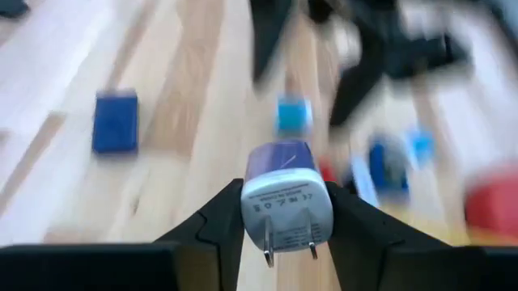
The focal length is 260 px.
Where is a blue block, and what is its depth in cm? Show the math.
Location: (116, 121)
Opposite edges: (94, 122), (137, 122)
Size in pixels = 137 - 94 = 43 px
True size ≈ 3.6 cm
Depth = focal length × true size / size in pixels = 260 × 3.6 / 43 = 21.8 cm
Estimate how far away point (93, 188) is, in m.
0.215
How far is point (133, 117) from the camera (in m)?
0.237
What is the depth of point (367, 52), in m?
0.169
